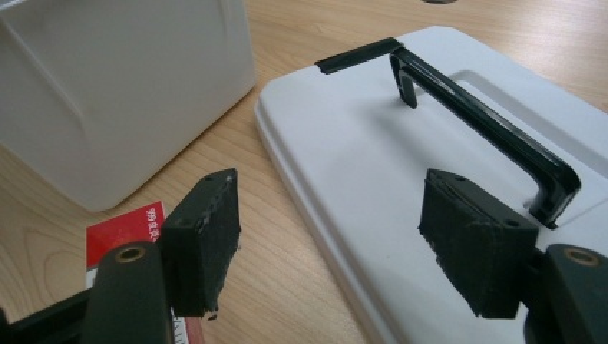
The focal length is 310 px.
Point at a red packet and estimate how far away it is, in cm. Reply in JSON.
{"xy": [132, 227], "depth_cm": 15.8}
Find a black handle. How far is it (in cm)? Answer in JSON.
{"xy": [548, 168], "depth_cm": 11.1}
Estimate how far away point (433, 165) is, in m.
0.163
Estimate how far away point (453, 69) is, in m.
0.214
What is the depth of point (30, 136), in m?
0.135
